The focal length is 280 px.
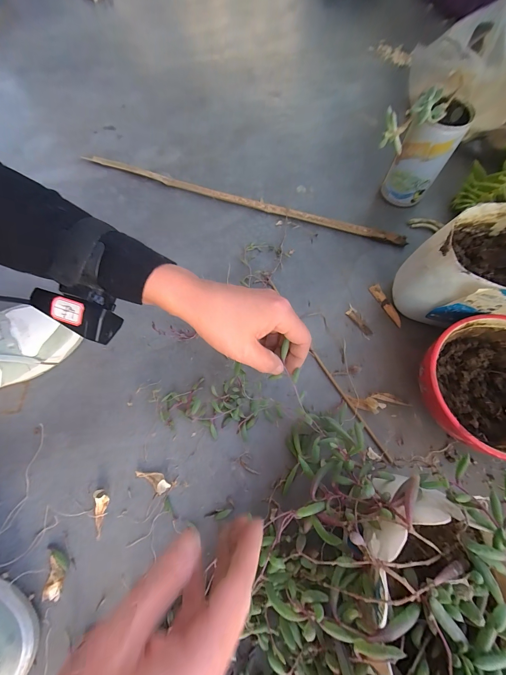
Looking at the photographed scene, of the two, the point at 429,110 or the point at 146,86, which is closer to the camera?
the point at 429,110

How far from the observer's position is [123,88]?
52.6 centimetres

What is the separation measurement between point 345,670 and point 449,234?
13.90 inches

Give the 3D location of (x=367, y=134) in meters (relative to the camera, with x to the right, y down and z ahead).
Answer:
(0.199, -0.351, 0.481)

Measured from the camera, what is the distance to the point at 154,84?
1.788 feet

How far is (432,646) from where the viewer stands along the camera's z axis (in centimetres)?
17.7

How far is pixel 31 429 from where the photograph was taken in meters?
0.341

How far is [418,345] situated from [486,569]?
0.229m

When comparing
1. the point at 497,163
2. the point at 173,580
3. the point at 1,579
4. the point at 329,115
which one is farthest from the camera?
the point at 329,115

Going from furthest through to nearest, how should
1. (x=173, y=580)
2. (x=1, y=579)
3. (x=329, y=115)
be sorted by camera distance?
(x=329, y=115) > (x=1, y=579) > (x=173, y=580)

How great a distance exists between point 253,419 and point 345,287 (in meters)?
0.223

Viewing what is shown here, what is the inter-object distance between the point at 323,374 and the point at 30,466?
1.209ft

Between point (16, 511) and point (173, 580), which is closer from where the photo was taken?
point (173, 580)

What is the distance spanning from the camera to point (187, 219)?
44.3cm

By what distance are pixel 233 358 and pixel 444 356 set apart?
0.242 metres

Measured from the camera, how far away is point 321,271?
0.408 metres

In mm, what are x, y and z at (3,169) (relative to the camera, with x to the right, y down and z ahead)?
(-193, -130, 215)

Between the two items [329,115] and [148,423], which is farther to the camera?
[329,115]

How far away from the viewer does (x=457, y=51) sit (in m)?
0.398

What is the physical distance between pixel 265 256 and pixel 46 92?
1.981 ft

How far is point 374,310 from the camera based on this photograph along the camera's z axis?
14.88 inches

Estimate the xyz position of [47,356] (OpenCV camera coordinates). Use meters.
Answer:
(-0.256, 0.024, 0.346)

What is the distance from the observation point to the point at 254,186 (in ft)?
1.527
